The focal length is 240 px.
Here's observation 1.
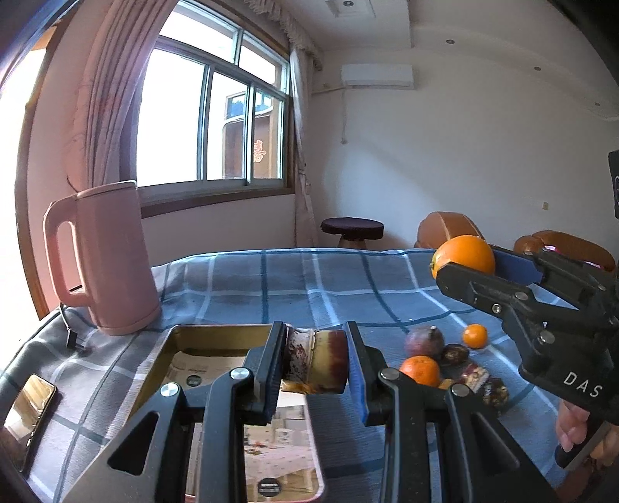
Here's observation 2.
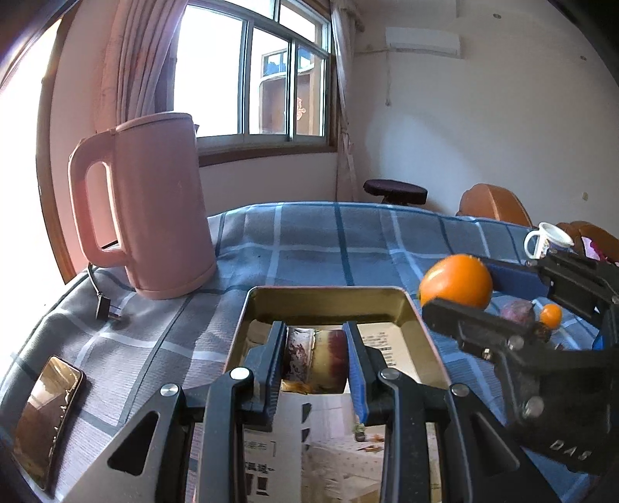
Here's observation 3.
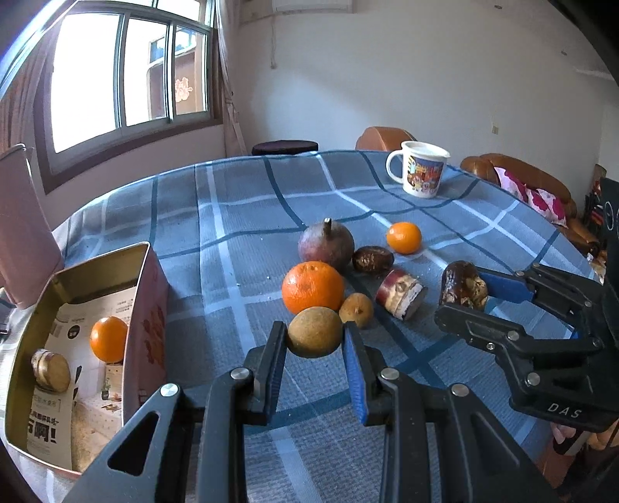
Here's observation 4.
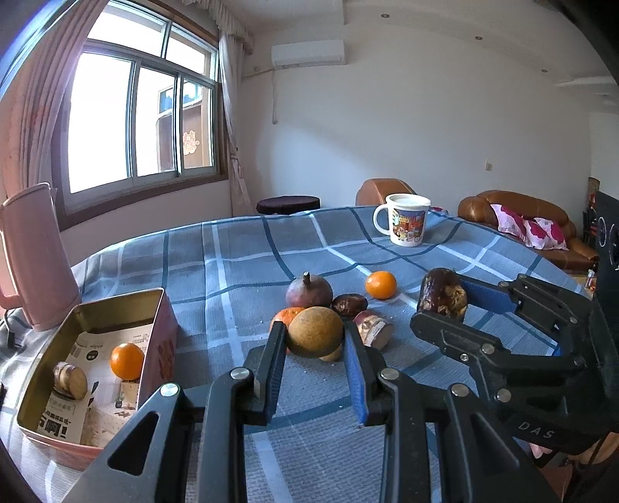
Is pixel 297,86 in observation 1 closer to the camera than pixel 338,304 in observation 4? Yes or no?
No
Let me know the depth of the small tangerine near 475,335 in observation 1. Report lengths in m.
0.27
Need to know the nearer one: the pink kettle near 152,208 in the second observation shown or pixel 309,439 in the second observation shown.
pixel 309,439 in the second observation shown
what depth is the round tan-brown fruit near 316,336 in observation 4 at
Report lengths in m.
0.11
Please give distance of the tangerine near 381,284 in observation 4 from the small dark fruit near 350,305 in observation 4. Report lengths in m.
0.06
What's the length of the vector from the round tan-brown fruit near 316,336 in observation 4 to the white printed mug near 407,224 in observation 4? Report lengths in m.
0.41
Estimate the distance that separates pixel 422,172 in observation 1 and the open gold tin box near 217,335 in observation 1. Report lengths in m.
2.59
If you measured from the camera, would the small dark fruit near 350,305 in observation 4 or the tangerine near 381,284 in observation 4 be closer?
small dark fruit
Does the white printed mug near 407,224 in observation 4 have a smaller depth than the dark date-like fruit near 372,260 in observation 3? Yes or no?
No
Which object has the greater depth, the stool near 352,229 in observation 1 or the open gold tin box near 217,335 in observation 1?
stool
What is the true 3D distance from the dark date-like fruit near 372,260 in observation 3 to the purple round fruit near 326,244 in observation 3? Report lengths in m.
0.05
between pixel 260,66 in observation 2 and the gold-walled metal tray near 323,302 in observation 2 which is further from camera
pixel 260,66 in observation 2
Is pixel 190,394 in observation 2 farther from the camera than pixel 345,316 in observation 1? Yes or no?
No
